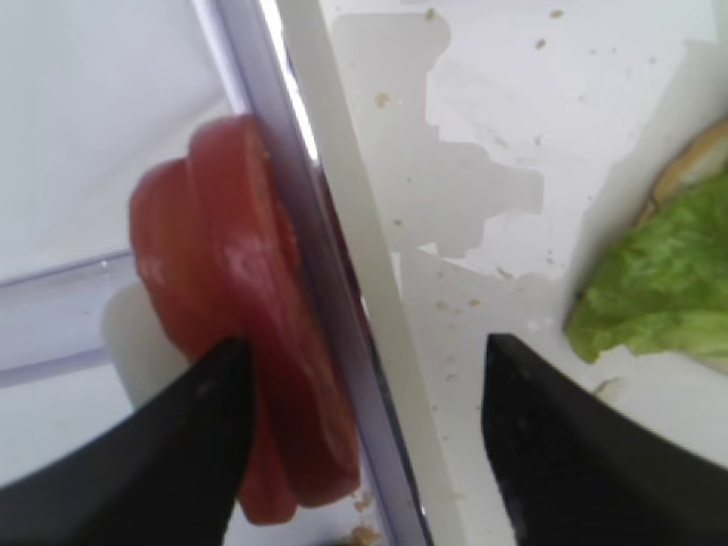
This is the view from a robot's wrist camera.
[request] In the camera's frame, with x right, y down, z forward, what is the (x, y, z) position of the lettuce leaf in cm?
[reply] [7.8, 1.3, 15.0]
[request] How would the fingertips need to move, in cm along the camera axes x right, y down, z forward, to reach the tomato slice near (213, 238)? Give x, y, z.
[reply] [-3.0, -3.0, -1.6]
